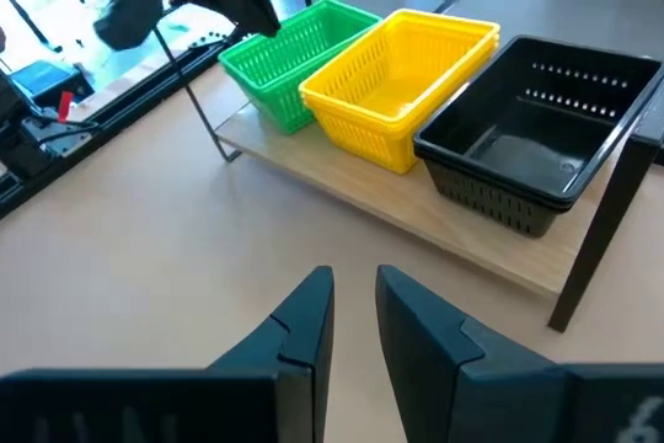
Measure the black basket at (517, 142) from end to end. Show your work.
Real size ~ 16.1 cm
Edge pixels: (467, 205), (586, 48)
Apparent size = sqrt((586 - 467)**2 + (205 - 48)**2) = 197 px
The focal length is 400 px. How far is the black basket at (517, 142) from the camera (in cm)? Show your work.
Depth = focal length * real size / apparent size = 400 * 16.1 / 197 = 32.7 cm
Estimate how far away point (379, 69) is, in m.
0.430
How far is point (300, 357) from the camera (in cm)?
6.0
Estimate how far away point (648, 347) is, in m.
0.273
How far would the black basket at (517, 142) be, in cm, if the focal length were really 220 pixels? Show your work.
Depth = focal length * real size / apparent size = 220 * 16.1 / 197 = 18.0 cm
